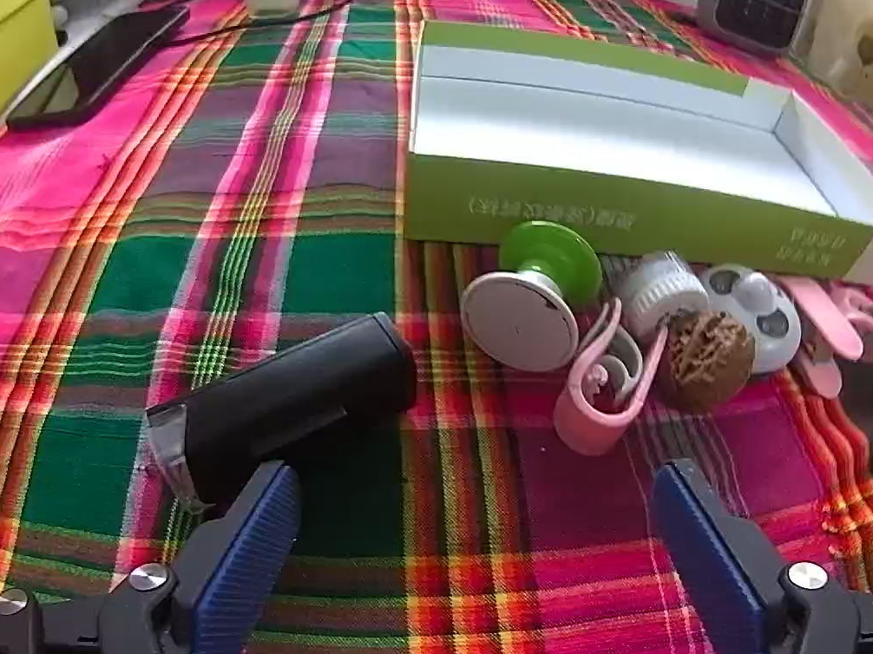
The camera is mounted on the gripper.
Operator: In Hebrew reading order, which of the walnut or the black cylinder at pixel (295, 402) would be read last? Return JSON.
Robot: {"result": "the black cylinder"}
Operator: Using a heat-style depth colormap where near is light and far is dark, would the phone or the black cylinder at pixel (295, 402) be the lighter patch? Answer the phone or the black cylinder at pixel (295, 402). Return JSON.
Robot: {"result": "the black cylinder"}
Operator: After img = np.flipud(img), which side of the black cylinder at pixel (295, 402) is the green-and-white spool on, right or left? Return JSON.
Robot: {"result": "right"}
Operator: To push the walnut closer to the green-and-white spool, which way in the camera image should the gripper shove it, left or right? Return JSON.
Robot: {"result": "left"}
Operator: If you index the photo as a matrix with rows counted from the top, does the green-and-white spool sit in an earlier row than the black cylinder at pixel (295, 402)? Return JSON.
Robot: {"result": "yes"}
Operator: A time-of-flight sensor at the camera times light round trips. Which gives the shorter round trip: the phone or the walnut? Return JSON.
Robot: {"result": "the walnut"}
